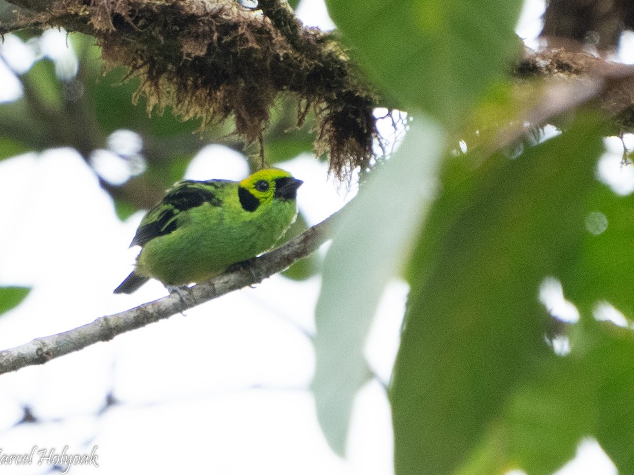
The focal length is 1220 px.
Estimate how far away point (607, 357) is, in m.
0.711
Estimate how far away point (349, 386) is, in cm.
63.3
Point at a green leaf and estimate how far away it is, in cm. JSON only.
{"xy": [368, 270], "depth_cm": 63.5}
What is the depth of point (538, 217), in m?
0.684
